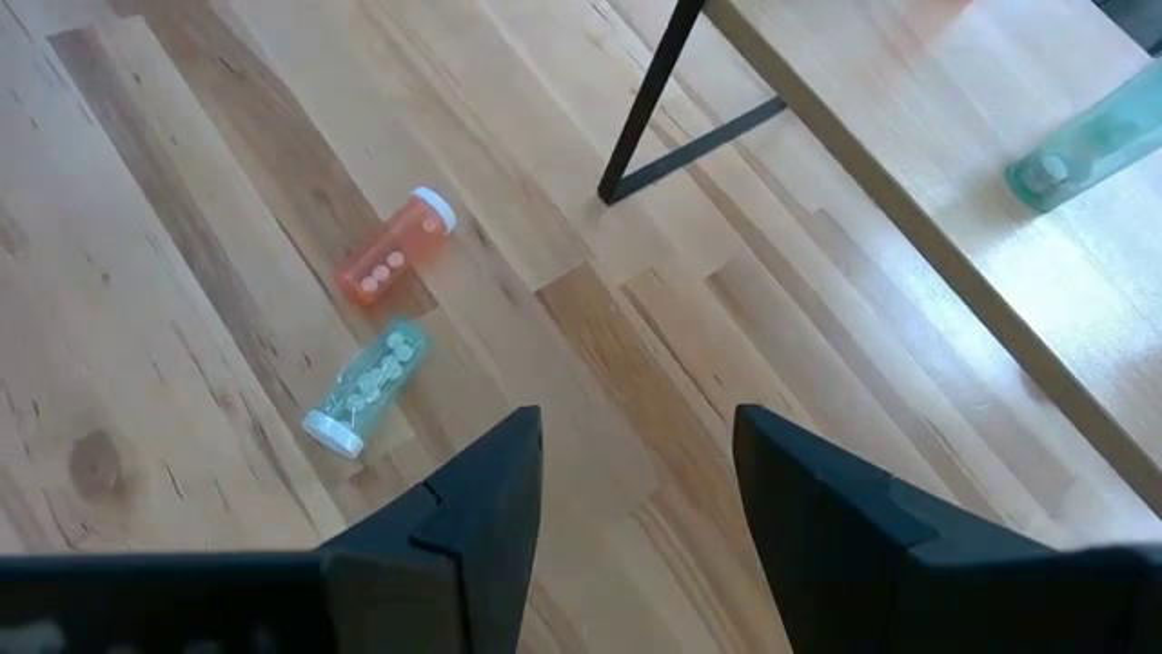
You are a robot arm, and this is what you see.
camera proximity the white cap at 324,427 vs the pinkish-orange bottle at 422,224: white cap
